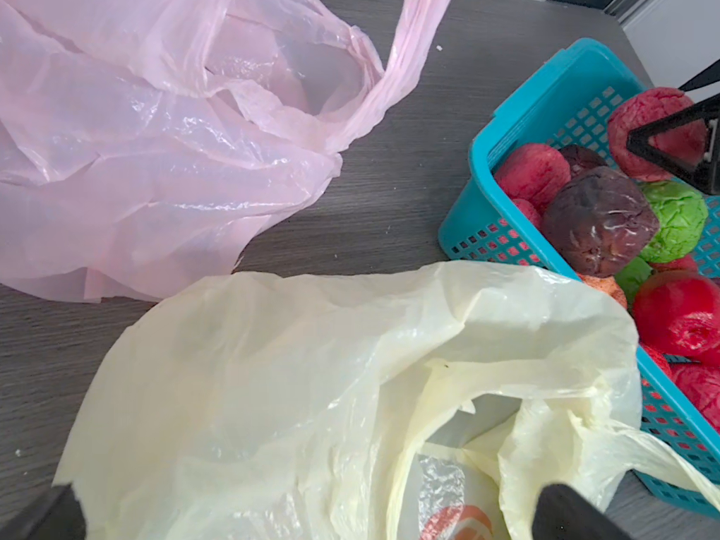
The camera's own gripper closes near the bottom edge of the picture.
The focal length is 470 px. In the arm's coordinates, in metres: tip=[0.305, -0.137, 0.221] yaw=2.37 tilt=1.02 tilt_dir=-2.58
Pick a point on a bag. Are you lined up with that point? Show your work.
Bag: at (171, 91)
Where the gripper would land if lowered vertically: (166, 526)
Error right in the image ≈ -0.035 m
Error up in the image ≈ 0.144 m
Image right, in the arm's axes = (cos(yaw), sin(yaw)) = (cos(2.37), sin(2.37)) = (-0.717, 0.697)
Image up, in the arm's axes = (-sin(yaw), cos(yaw)) = (-0.697, -0.717)
Move = error right * image right + error up * image up = -0.035 * (-0.717, 0.697) + 0.144 * (-0.697, -0.717) = (-0.075, -0.128) m
New position = tip + move = (0.305, -0.137) + (-0.075, -0.128) = (0.230, -0.265) m
Distance to move = sqrt((-0.075)^2 + (-0.128)^2) = 0.148 m
Lined up (within 0.02 m)? 0.148 >= 0.02, so no
